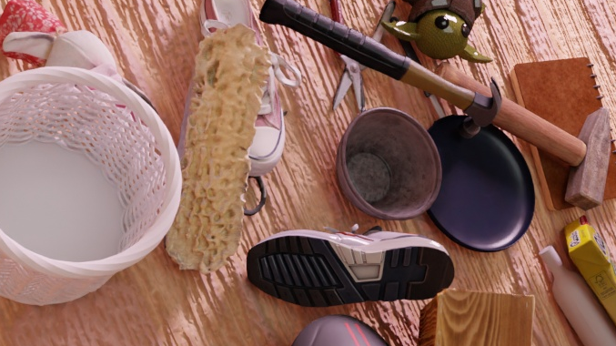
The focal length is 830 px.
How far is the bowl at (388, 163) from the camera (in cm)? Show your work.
Opposite edges: (386, 107), (386, 220)
Physical span ≈ 14.3 cm
Span in the image = 220 - 107 = 113 px
Distance = focal length * physical span / span in the image = 830 * 14.3 / 113 = 105.0 cm
